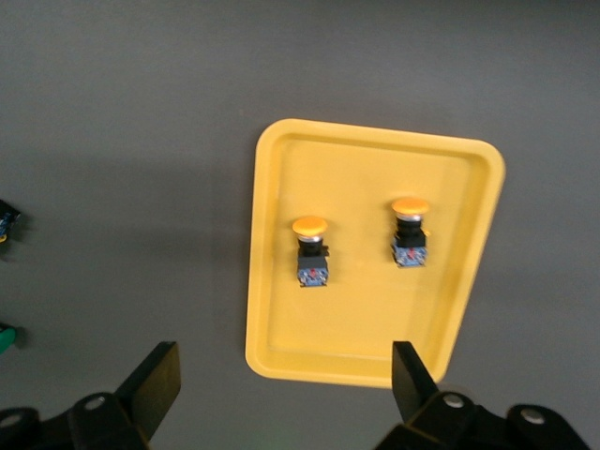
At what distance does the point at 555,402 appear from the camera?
53.2 cm

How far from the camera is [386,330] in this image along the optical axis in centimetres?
49.0

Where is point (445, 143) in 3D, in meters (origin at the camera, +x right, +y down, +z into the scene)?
(0.151, -0.087, 0.382)

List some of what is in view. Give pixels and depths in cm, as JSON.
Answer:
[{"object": "tray", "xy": [281, 309], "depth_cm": 47.9}]

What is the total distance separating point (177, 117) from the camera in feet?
1.313

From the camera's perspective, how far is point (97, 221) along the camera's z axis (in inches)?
17.42

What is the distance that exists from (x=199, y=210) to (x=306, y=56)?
212mm

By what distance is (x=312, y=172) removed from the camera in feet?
1.368

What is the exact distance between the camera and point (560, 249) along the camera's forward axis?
44.9cm

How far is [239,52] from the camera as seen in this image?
37.7cm

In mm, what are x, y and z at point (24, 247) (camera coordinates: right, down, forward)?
(-352, 26, 455)

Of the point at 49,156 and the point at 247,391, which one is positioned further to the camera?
the point at 247,391

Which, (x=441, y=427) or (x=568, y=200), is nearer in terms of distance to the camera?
(x=441, y=427)

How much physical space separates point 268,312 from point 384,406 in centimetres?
23.5

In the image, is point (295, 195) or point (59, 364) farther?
point (59, 364)

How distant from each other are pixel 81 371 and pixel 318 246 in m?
0.402

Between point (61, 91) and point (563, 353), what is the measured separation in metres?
0.716

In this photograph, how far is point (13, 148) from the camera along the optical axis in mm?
413
